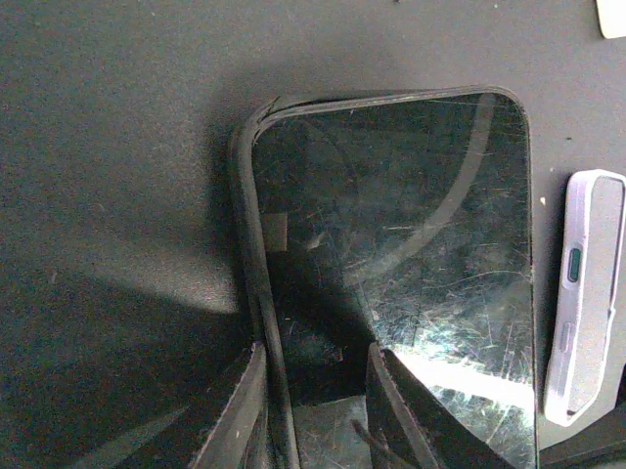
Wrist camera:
- In which direction and by how much should the end effector translate sideways to align with the lavender case located at (584, 293)?
Options: left 15.2 cm | right 15.2 cm
- right 15.2 cm
- Which way and how far, horizontally and vertically, to line the fingers up with the black phone case located at (244, 225)?
Options: left 1.6 cm, then down 3.6 cm | left 1.6 cm, then up 3.6 cm
- left 1.6 cm, then up 3.6 cm
- What forward advance puts the fingertips level with the black phone case located at (244, 225)?
- 0.8 cm
- Would a 5 cm advance of the TCP along its approach vector fall short of the lavender case located at (584, 293)?
Options: No | Yes
- Yes
